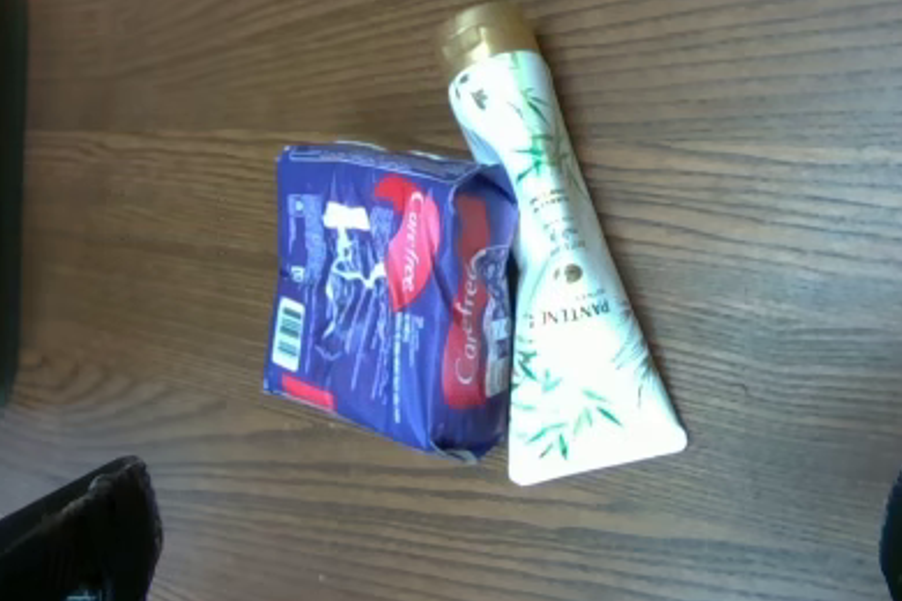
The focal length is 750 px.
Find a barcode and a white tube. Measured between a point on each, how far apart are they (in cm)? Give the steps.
Barcode: pixel (287, 310), depth ≈ 35.9 cm
White tube: pixel (593, 421), depth ≈ 31.5 cm
Offset across the image ≈ 14.7 cm
Depth offset = 35.9 − 31.5 = 4.4 cm
Total distance = √(offset across the image² + depth offset²) = √(14.7² + 4.4²) = 15.3 cm
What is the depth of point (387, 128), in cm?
41.3
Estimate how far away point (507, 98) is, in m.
0.329
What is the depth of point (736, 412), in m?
0.319
